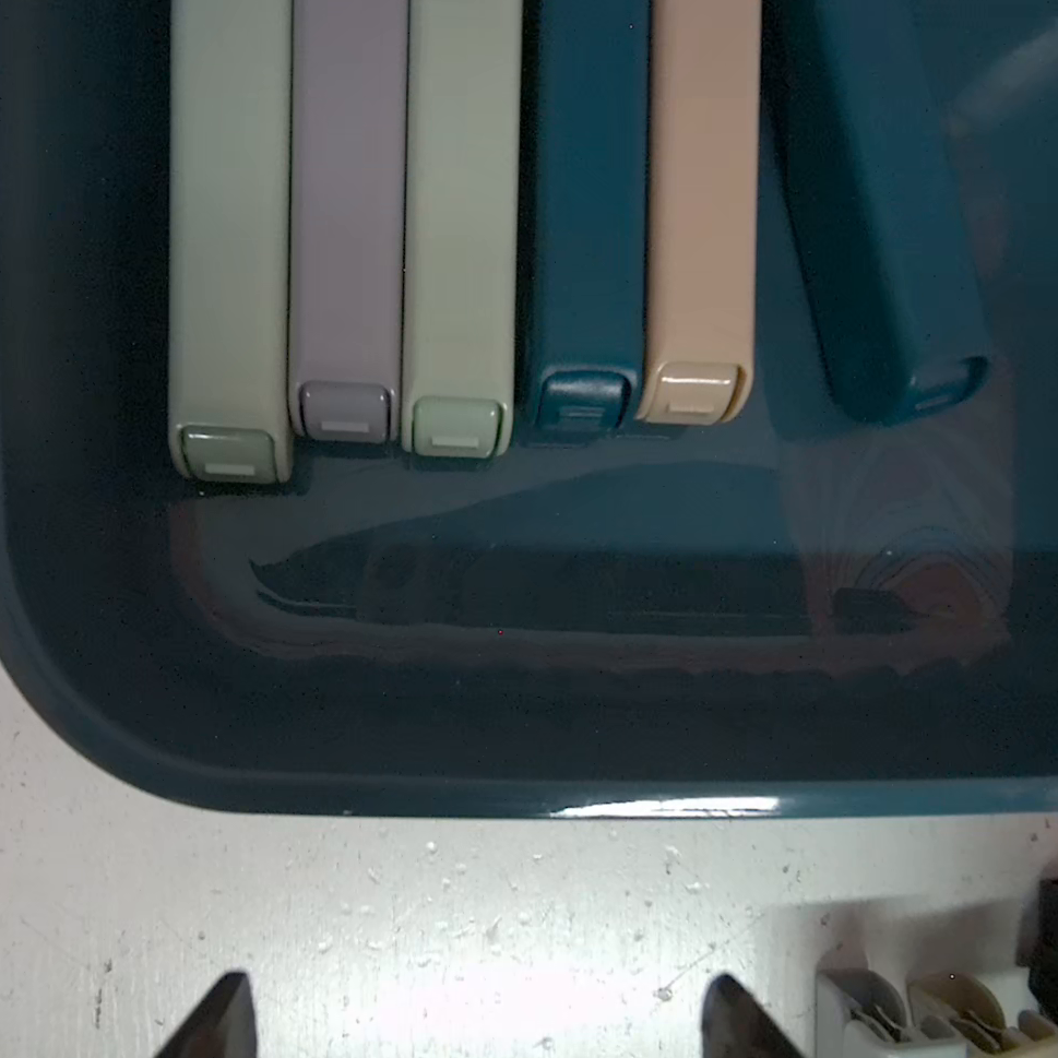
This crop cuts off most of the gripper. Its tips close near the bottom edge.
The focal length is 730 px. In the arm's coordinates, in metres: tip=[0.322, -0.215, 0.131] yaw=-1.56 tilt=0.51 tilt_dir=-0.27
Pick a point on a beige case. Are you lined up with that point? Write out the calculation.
Beige case: pixel (703, 20)
Where the gripper would land: (406, 802)
Error right in the picture ≈ 0.072 m
Error up in the picture ≈ 0.188 m
Picture right, in the arm's axes = (cos(yaw), sin(yaw)) = (cos(-1.56), sin(-1.56)) = (0.011, -1.000)
Picture up, in the arm's axes = (-sin(yaw), cos(yaw)) = (1.000, 0.011)
Move = error right × picture right + error up × picture up = 0.072 × (0.011, -1.000) + 0.188 × (1.000, 0.011) = (0.189, -0.070) m
Target = tip + move = (0.322, -0.215) + (0.189, -0.070) = (0.511, -0.285) m
Distance to move = √(0.189² + (-0.070)²) = 0.202 m
Lined up (within 0.02 m)? 0.202 ≥ 0.02, so no
